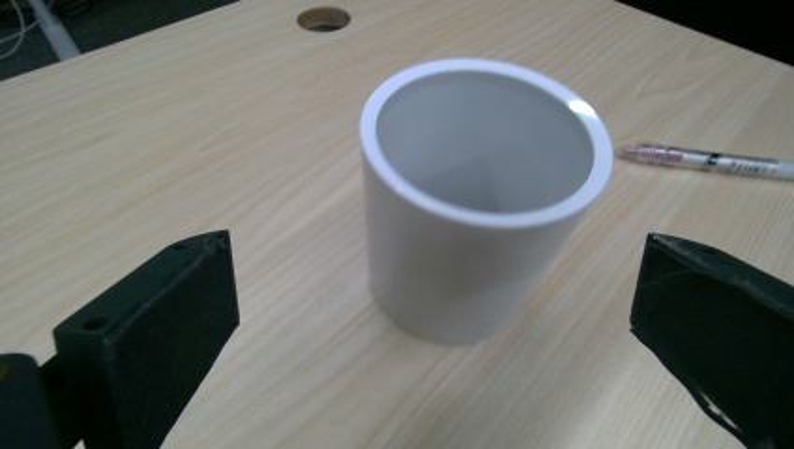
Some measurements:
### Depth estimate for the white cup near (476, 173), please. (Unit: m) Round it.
Around 0.20 m.

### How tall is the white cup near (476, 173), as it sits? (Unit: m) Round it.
Around 0.09 m.

